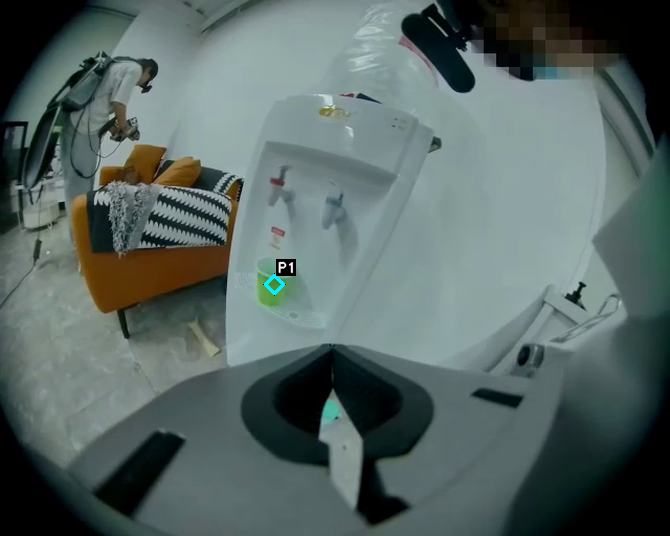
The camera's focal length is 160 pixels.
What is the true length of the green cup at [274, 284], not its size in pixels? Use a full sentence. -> End to end, the green cup at [274, 284] spans about 9.0cm.
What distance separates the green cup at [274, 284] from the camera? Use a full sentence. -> The green cup at [274, 284] appears at a camera distance of 25.8cm.
